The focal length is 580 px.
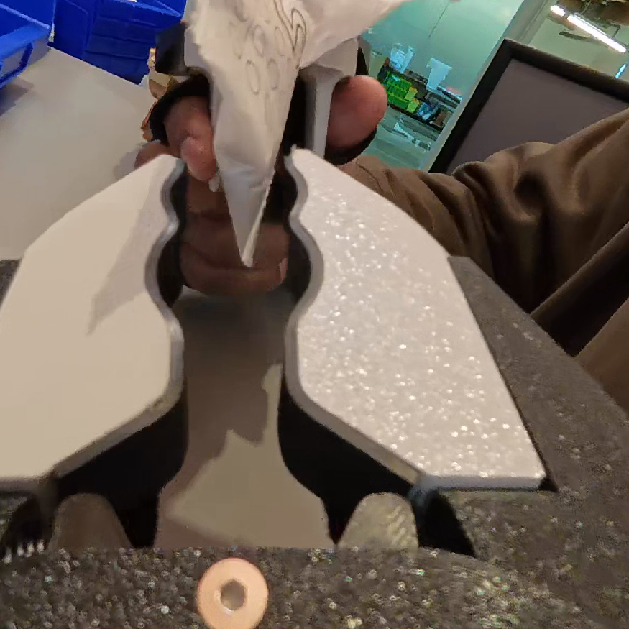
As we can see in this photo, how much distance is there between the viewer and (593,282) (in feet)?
1.302

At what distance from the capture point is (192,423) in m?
0.243

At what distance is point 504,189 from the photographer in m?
0.456

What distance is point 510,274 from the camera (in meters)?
0.454

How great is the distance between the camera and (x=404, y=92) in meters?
4.174

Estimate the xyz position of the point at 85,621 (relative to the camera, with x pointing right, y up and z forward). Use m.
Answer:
(-0.020, -0.025, 0.052)

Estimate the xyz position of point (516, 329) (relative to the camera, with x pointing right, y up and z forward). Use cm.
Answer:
(2.8, 0.0, 8.8)

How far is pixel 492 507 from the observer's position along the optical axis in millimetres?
69

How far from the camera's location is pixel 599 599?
0.063 metres

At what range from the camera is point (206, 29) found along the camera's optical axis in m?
0.095

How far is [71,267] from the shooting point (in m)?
0.089

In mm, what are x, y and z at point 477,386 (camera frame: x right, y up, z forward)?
(20, -7, 80)
